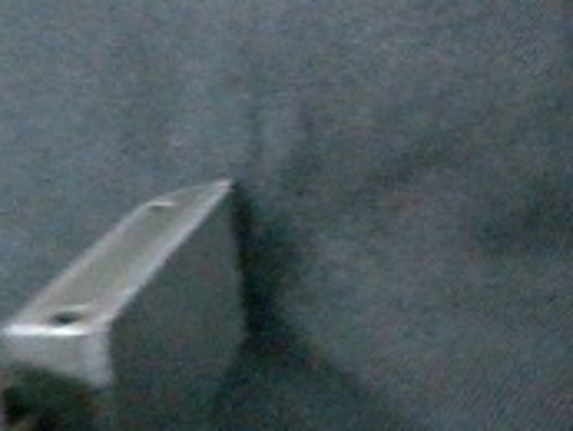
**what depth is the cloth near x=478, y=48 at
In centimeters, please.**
About 8.3 cm.

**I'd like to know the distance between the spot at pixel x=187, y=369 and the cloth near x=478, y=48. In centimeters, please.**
About 4.9 cm.

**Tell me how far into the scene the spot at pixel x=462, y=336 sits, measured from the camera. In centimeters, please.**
About 7.8 cm.

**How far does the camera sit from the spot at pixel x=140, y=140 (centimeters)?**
About 9.7 cm.

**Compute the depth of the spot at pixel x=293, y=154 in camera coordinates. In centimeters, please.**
About 8.8 cm.

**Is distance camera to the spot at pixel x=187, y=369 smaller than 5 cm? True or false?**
False.

